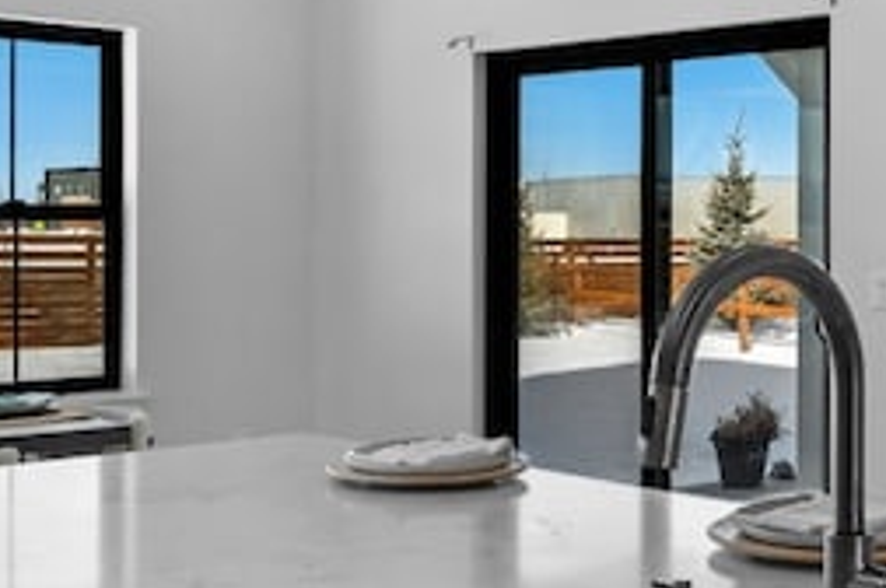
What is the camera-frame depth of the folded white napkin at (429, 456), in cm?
235.8
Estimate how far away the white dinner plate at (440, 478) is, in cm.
231.1
